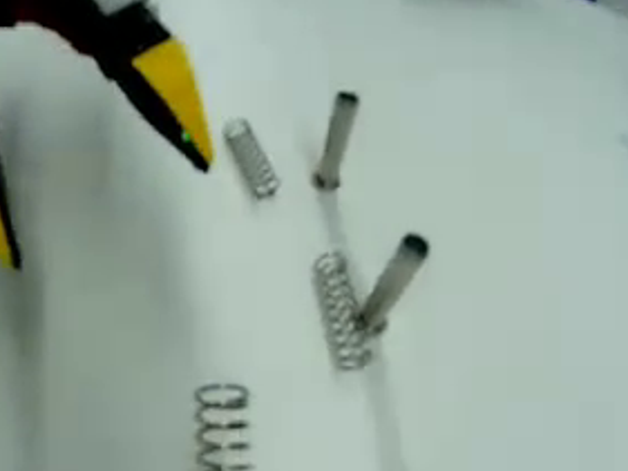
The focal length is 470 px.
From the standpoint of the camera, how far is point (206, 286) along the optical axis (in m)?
0.205

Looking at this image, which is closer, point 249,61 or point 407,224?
point 407,224

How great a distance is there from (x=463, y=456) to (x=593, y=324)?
0.127m

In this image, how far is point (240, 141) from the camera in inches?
10.16

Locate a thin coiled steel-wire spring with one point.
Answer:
(224,460)

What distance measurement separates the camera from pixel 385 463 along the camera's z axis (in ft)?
0.565

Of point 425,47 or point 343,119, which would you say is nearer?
point 343,119

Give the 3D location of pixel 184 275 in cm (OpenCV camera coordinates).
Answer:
(-5.8, 1.8, 20.6)

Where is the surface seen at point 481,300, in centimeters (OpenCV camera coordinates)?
(8.8, 3.1, 23.3)

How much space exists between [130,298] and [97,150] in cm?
10.3

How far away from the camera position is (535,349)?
0.222m

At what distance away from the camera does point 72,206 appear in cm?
21.9

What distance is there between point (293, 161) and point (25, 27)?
28.2 cm

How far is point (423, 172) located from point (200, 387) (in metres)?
0.183

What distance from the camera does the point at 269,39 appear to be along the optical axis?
351 mm

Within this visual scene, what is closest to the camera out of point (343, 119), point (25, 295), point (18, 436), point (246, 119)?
point (18, 436)

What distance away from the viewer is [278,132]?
10.98 inches

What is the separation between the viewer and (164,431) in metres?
0.162
